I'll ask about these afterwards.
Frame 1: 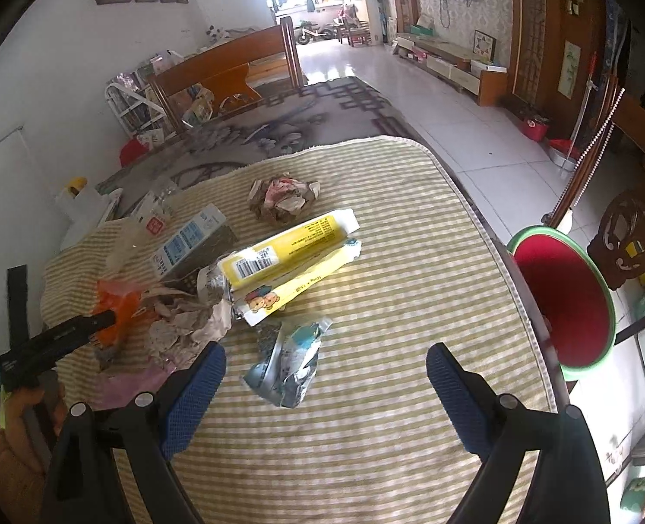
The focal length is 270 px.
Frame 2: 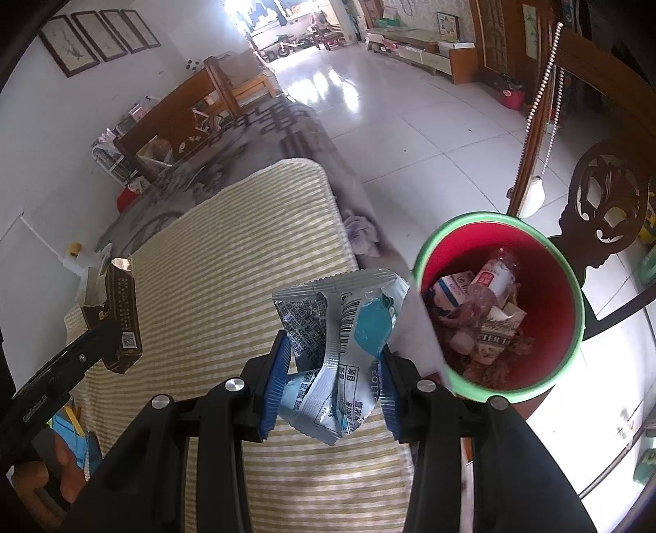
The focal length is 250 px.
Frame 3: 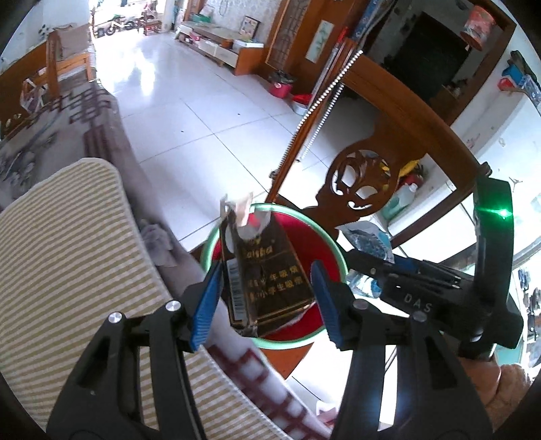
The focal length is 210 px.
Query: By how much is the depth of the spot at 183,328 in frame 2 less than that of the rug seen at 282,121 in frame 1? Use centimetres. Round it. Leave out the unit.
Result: 20
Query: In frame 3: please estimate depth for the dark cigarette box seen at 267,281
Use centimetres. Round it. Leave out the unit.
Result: 12
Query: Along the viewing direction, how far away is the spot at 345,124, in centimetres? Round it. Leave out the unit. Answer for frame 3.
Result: 204
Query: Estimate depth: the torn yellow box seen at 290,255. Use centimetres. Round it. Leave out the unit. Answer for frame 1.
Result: 23
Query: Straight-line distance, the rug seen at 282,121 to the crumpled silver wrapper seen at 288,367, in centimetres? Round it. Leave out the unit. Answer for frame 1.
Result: 48
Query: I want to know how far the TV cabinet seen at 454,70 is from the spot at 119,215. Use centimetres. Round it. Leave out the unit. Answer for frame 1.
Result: 287
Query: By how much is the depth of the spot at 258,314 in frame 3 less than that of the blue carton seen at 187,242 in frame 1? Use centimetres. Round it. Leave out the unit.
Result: 18
